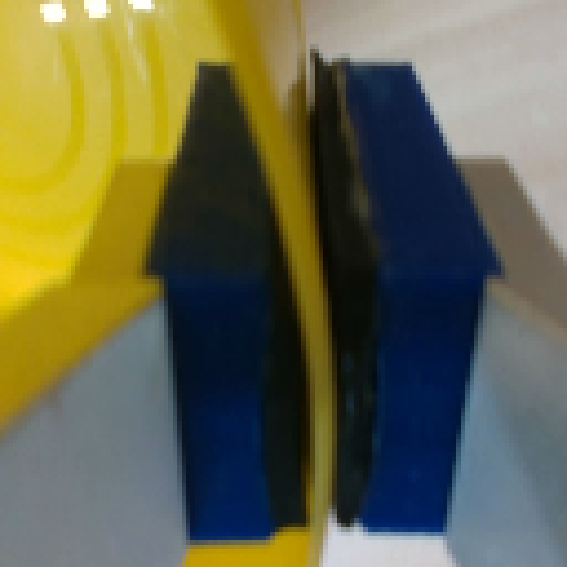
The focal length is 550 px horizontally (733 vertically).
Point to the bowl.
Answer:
[77, 179]

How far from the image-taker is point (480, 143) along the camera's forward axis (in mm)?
138

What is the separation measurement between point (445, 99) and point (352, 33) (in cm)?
2.6

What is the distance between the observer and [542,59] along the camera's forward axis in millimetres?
129

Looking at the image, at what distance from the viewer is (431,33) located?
0.125m

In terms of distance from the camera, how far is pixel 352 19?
4.88 inches

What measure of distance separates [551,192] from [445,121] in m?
0.034

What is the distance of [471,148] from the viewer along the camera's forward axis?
0.455 feet

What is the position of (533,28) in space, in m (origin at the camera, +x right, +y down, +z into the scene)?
(0.057, -0.043, 0.126)

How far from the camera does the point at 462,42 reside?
12.6cm

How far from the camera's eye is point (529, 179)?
0.143 m

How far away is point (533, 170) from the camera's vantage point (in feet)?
0.466

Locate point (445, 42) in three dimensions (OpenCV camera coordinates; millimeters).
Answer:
(37, -41, 126)
